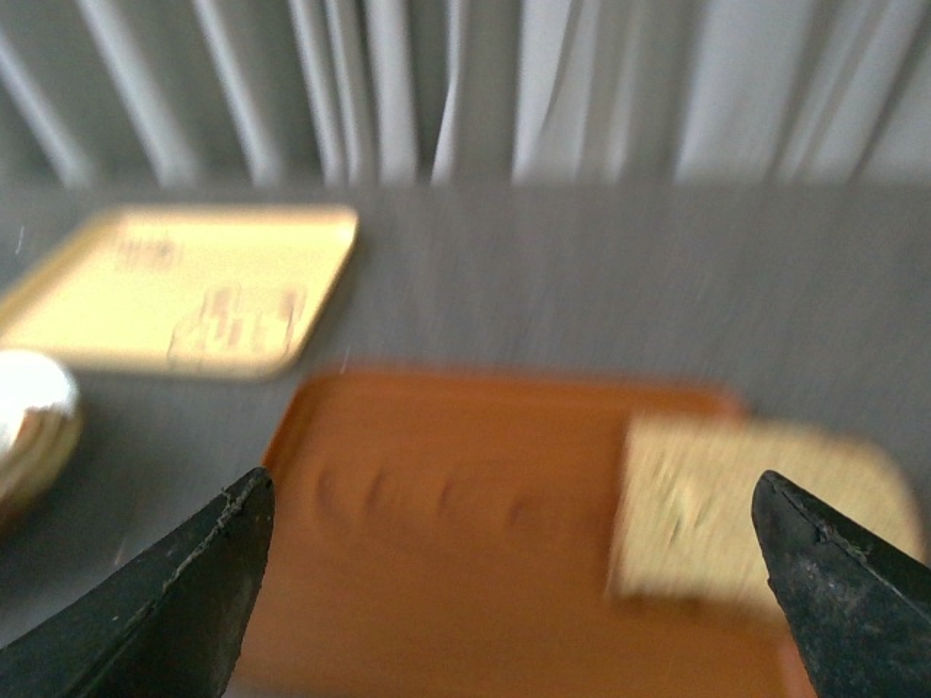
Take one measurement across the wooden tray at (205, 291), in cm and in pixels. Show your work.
Physical size ≈ 32.9 cm
Opposite edges: (9, 292), (328, 292)
Size in the image = 328 - 9 = 319 px
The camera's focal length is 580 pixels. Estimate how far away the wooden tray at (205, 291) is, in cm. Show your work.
Depth = focal length · physical size / size in the image = 580 · 32.9 / 319 = 59.8 cm
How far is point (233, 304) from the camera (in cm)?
57.0
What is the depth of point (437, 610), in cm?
31.5
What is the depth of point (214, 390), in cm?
46.9
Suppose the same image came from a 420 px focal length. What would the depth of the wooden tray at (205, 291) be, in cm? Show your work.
Depth = focal length · physical size / size in the image = 420 · 32.9 / 319 = 43.3 cm
